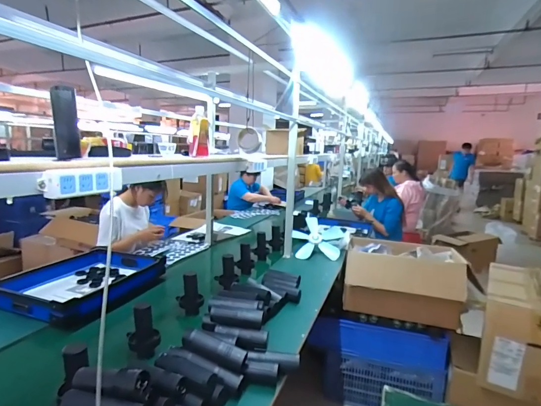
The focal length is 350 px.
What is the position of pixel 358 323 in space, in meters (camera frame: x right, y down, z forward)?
(0.472, 0.658, 1.952)

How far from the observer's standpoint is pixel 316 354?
210.3 cm

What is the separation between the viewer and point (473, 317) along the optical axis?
7.020 feet

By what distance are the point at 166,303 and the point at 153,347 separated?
0.817m

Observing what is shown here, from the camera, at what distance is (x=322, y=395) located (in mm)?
2051

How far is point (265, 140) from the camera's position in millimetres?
2547

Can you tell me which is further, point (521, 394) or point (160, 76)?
point (160, 76)

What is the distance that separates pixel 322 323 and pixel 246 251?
1.975 ft

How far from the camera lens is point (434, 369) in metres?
1.856

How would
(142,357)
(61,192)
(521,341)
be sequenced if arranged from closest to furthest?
(61,192) < (142,357) < (521,341)

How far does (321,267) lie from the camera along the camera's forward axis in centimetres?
211.6

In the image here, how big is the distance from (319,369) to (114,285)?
1.297 metres

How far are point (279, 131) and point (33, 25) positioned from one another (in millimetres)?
1597

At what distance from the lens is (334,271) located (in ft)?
6.783

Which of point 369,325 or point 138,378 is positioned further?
point 369,325

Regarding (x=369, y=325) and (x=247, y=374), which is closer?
(x=247, y=374)

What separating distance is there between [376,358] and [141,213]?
63.50 inches

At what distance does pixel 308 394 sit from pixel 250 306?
1.257 m

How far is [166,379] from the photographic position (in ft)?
2.645

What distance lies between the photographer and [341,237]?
2.328 metres

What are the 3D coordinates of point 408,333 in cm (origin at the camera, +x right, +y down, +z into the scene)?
(71.3, 68.3, 188.8)

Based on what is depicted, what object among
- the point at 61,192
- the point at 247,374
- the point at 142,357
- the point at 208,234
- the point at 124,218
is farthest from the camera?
the point at 208,234

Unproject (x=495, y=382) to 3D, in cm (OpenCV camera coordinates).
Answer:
(94.7, 76.4, 156.9)
